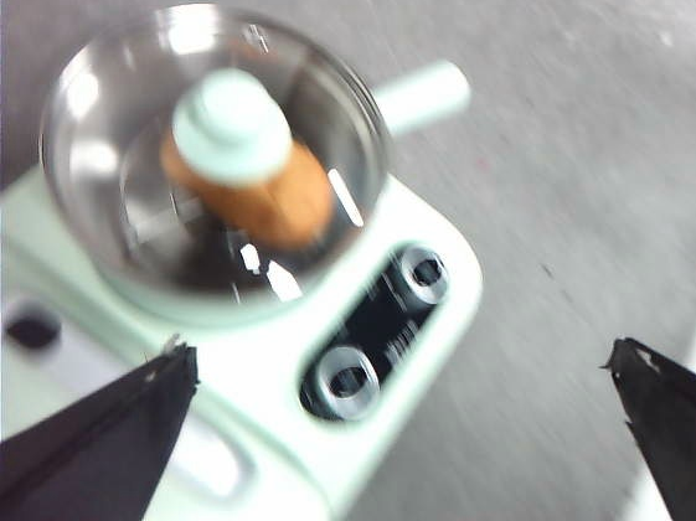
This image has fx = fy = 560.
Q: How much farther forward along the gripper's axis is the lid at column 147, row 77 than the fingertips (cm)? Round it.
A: Around 18cm to go.
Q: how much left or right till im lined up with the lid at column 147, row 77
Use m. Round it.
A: Roughly 0.13m left for the lid at column 147, row 77.
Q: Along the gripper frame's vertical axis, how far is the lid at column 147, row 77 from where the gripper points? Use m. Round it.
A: The gripper should go 0.04m up.
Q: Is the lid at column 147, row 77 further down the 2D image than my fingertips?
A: No.
